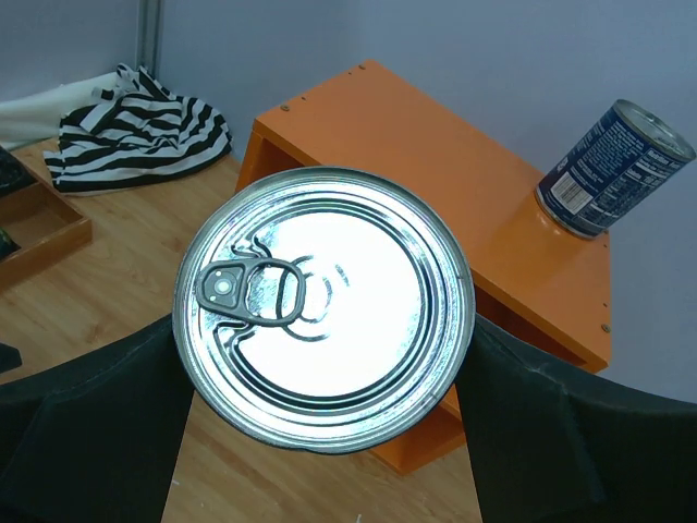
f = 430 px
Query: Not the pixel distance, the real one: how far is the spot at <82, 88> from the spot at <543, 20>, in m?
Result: Best guess: 0.727 metres.
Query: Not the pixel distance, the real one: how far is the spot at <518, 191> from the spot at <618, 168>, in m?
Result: Best guess: 0.095 metres.
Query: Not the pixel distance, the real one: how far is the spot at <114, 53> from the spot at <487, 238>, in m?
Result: Best guess: 0.773 metres.
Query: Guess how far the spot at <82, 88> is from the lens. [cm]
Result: Looks like 71.7 centimetres.
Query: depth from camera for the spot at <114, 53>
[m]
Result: Depth: 0.775 metres.
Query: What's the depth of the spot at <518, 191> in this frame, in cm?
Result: That's 45.3 centimetres.
